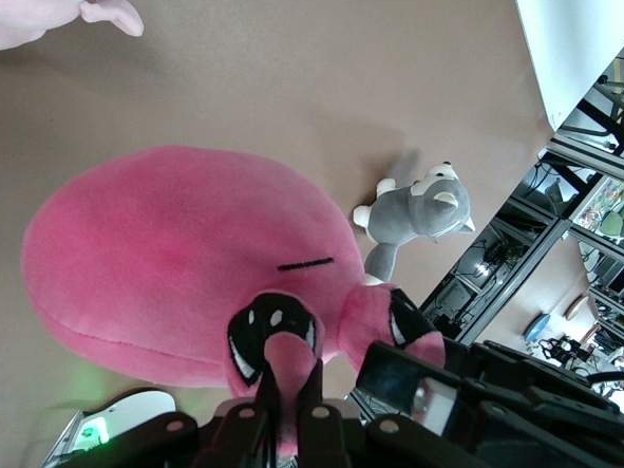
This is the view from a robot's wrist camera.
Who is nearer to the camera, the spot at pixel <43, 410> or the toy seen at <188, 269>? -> It's the toy seen at <188, 269>.
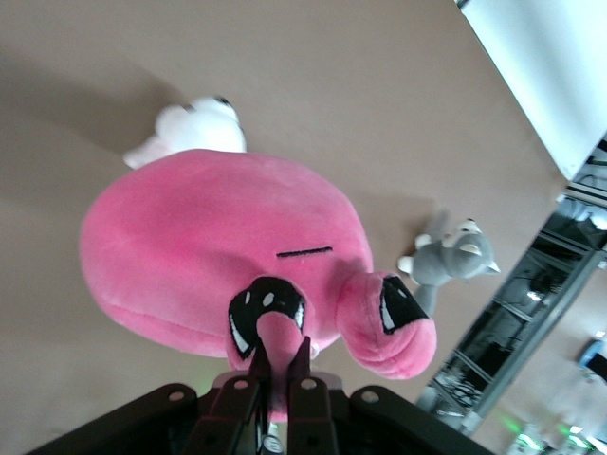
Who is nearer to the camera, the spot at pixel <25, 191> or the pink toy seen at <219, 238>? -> It's the pink toy seen at <219, 238>.
